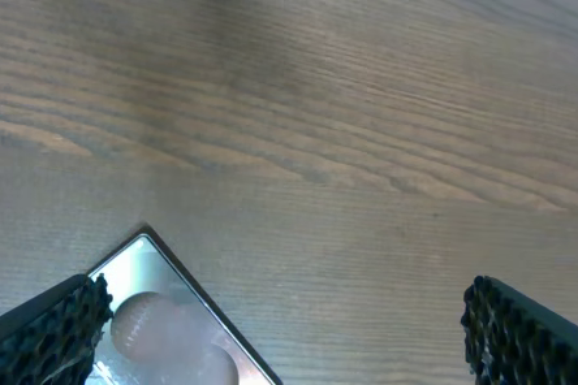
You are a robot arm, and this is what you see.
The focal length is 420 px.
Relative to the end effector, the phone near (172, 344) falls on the left.
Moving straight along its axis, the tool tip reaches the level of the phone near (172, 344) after 13 cm.
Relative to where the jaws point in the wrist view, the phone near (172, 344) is 18 cm down.
